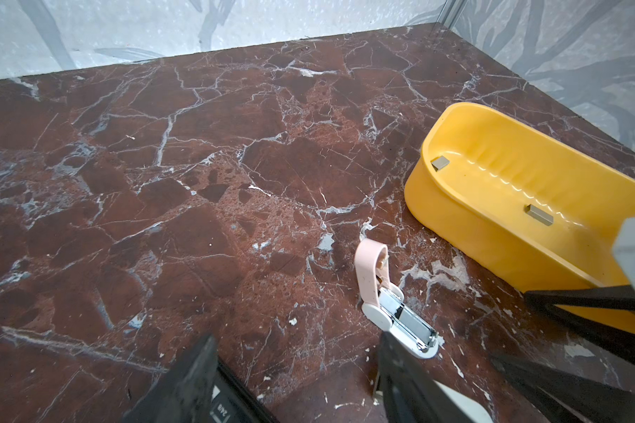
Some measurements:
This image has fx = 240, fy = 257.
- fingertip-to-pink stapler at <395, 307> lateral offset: 0.084 metres right
